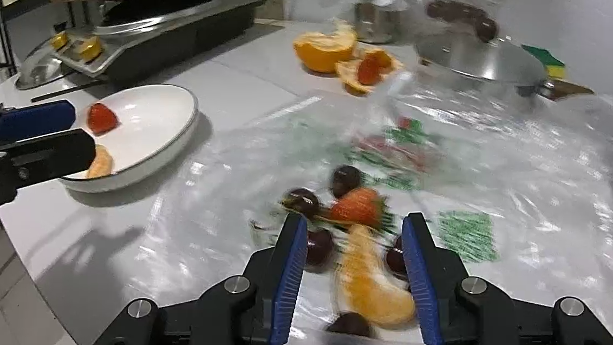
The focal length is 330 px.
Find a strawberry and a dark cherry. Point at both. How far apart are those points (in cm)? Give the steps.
Strawberry: pixel (363, 206), depth ≈ 22.0 cm
Dark cherry: pixel (300, 201), depth ≈ 22.6 cm
Gap across the image ≈ 4.4 cm
Depth gap = 22.6 - 22.0 = 0.6 cm
Straight-line distance = √(gap across the image² + depth gap²) = √(4.4² + 0.6²) = 4.4 cm
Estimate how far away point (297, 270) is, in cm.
9.7
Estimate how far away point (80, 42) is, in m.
0.43
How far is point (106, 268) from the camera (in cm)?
18.3
